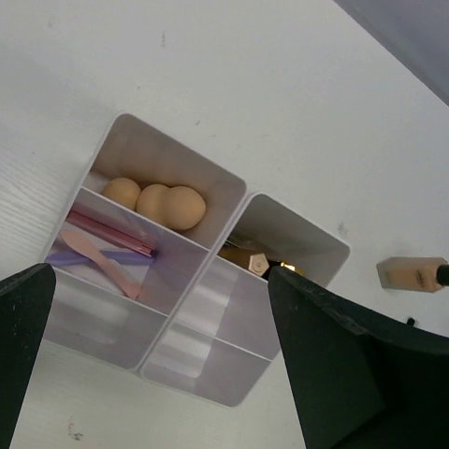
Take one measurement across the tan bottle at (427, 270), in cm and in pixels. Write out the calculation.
Actual size: about 3.7 cm
Edge pixels: (427, 257), (427, 291)
Size in the image = 291 - 257 = 34 px
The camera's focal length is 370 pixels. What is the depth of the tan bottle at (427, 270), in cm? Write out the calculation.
Distance from the camera = focal length * actual size / size in the image = 370 * 3.7 / 34 = 40.3 cm
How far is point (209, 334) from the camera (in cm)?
35.5
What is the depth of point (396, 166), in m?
0.47
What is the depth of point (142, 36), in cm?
35.6
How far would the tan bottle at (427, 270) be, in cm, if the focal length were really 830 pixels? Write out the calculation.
Distance from the camera = focal length * actual size / size in the image = 830 * 3.7 / 34 = 90.3 cm
